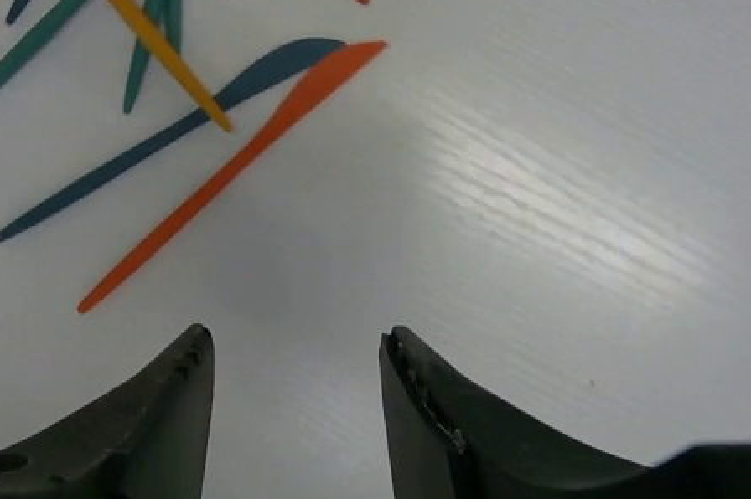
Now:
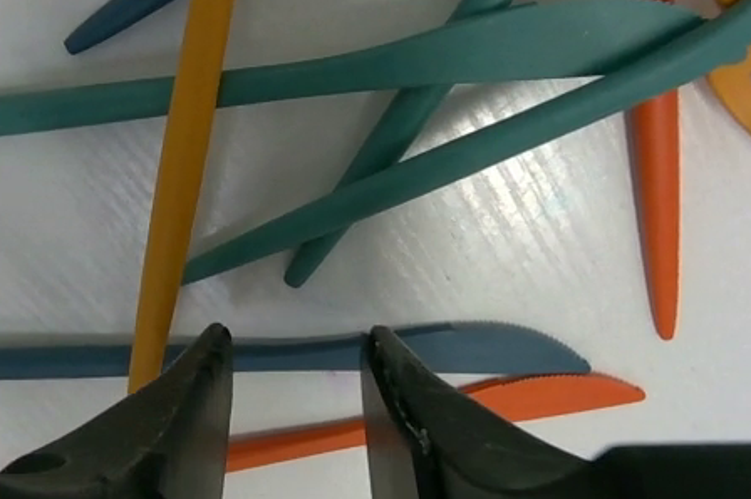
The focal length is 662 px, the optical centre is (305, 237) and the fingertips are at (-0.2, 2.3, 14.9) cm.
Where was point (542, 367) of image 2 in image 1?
[321, 54]
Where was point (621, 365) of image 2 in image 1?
[359, 33]
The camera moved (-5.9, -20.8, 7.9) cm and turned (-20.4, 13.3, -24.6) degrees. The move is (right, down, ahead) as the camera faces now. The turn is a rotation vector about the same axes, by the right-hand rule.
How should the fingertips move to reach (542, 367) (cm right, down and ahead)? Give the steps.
Match in image 1: (321, 54)
Lens distortion: small
Without the rotation = (321, 54) rotated by (20.4, -13.3, 24.6) degrees = (305, -243)
Parallax in y = -243 − 367 = -610 px
Pixels from centre = -243 − 237 = -480 px
Depth = (focal length × move down − pixels from centre × move ahead) ÷ parallax = (662 × (-20.8) − (-480) × 7.9) ÷ (-610) = (-13769.6 − (-3792)) ÷ (-610) = -9977.6 ÷ (-610) = 16.4 cm
Right of the camera = (x − centre x) × depth ÷ focal length = (542 − 305) × 16.4 ÷ 662 = 5.9 cm
Down from the camera = (y − centre y) × depth ÷ focal length = (367 − 237) × 16.4 ÷ 662 = 3.2 cm
From the fingertips = (right, down, depth) − fingertips = (5.9, 3.2, 16.4) − (-0.2, 2.3, 14.9) = (6.1, 0.9, 1.5) cm
Between the fingers? no
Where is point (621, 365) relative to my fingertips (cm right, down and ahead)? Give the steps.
Match in image 1: (359, 33)
Lens distortion: small
Without the rotation = (359, 33) rotated by (20.4, -13.3, 24.6) degrees = (356, -243)
Parallax in y = -243 − 365 = -608 px
Pixels from centre = -243 − 237 = -480 px
Depth = (focal length × move down − pixels from centre × move ahead) ÷ parallax = (662 × (-20.8) − (-480) × 7.9) ÷ (-608) = (-13769.6 − (-3792)) ÷ (-608) = -9977.6 ÷ (-608) = 16.4 cm
Right of the camera = (x − centre x) × depth ÷ focal length = (621 − 305) × 16.4 ÷ 662 = 7.8 cm
Down from the camera = (y − centre y) × depth ÷ focal length = (365 − 237) × 16.4 ÷ 662 = 3.2 cm
From the fingertips = (right, down, depth) − fingertips = (7.8, 3.2, 16.4) − (-0.2, 2.3, 14.9) = (8.0, 0.9, 1.5) cm
Between the fingers? no
